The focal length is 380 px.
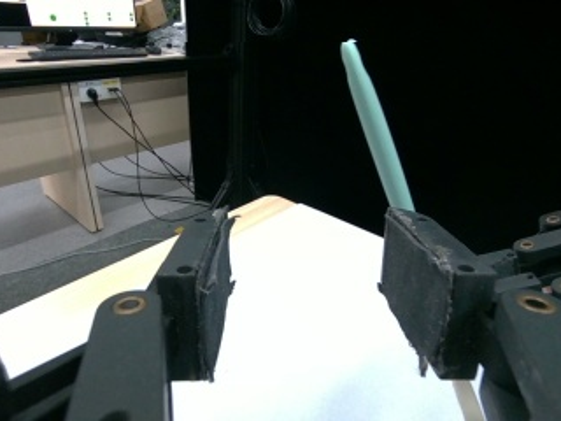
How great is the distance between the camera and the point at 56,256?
1662 mm

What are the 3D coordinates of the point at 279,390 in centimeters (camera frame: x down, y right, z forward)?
(16.4, -0.1, 34.7)

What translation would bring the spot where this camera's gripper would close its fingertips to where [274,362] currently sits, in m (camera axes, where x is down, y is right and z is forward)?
(0.142, -0.015, 0.261)

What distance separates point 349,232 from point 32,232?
1.790 m

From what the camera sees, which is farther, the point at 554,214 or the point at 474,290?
the point at 554,214

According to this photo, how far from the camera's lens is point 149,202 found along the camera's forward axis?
213.1 cm

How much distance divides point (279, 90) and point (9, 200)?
1677 millimetres

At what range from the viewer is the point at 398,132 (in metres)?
1.210

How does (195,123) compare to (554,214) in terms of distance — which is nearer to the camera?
(554,214)

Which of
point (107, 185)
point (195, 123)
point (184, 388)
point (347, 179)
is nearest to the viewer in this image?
point (184, 388)

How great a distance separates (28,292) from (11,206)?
2.743 feet

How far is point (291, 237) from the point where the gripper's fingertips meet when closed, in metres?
0.473

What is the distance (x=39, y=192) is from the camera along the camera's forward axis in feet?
7.214

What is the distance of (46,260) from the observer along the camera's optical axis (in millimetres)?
1633

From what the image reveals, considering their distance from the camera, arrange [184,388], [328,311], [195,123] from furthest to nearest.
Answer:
1. [195,123]
2. [328,311]
3. [184,388]

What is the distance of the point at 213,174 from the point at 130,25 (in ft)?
2.924

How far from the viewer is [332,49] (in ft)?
4.139

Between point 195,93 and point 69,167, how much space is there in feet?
2.190

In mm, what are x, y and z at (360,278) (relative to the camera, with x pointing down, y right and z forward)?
(89, 105, 504)

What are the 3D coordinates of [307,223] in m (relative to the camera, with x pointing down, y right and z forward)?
(0.022, 0.044, 0.624)

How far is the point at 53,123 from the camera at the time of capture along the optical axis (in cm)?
152.7

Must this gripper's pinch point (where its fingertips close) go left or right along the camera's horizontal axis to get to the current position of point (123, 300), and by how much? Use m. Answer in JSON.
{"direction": "left", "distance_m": 0.037}

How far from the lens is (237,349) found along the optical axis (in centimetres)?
38.6

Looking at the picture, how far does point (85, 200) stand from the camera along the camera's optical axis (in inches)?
69.28

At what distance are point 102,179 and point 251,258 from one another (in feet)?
6.844

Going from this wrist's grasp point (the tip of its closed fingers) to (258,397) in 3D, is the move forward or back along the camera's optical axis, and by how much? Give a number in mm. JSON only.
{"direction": "forward", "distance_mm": 225}

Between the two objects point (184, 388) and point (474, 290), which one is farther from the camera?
point (184, 388)
